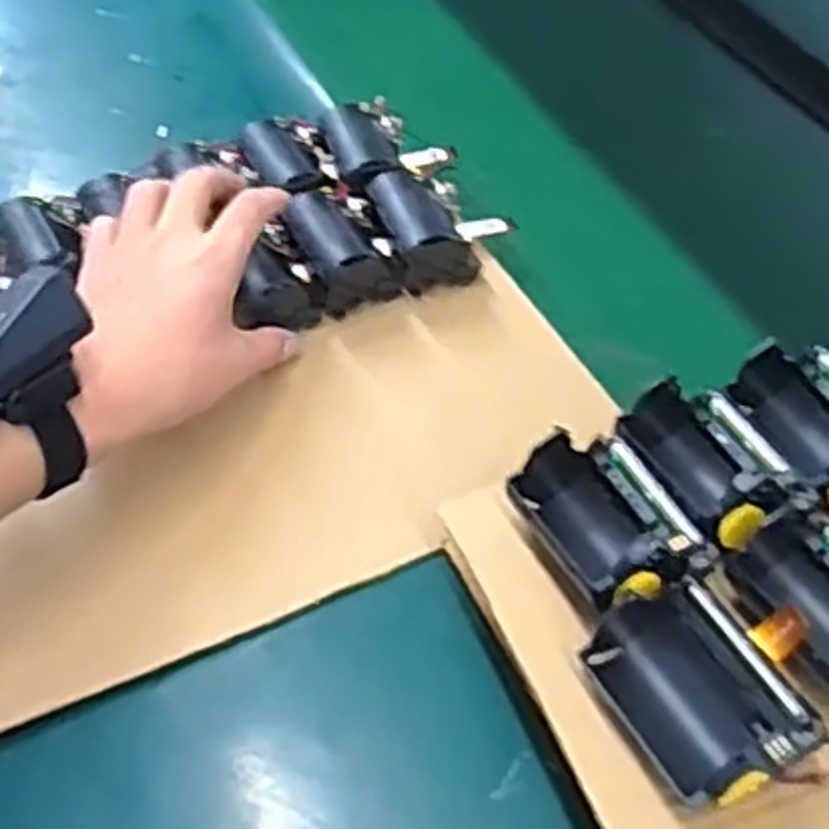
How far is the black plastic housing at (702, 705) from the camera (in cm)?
39.7
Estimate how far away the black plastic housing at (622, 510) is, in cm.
44.5
